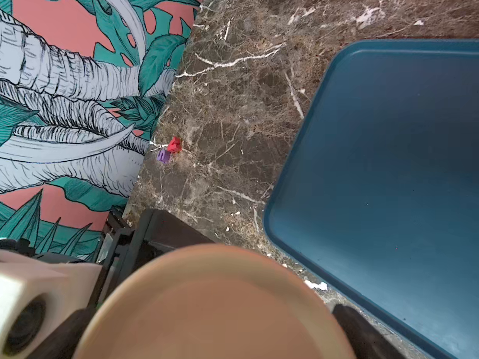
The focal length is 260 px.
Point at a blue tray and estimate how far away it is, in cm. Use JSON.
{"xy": [425, 204], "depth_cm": 26.0}
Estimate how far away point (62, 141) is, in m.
0.567
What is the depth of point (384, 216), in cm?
28.1
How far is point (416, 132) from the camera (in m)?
0.279
